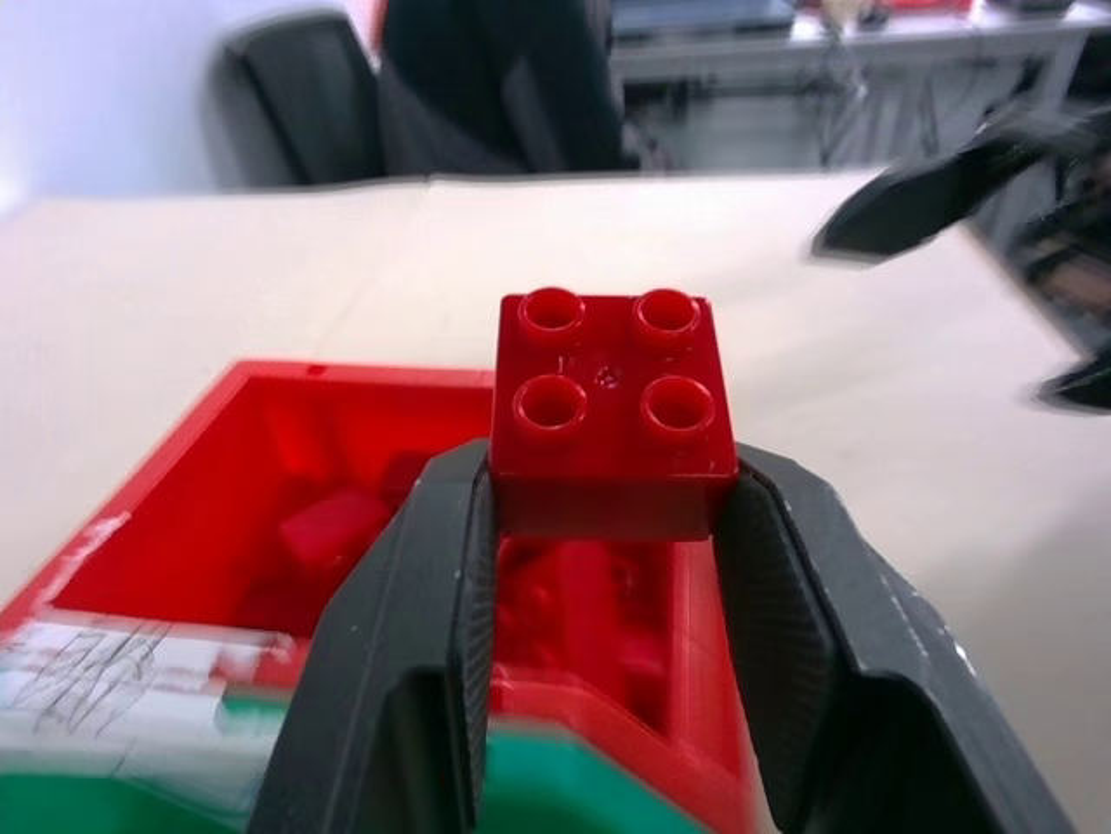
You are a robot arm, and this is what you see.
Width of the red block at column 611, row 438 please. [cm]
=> Approximately 3.0 cm.
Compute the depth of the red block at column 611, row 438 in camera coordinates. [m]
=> Approximately 0.087 m.
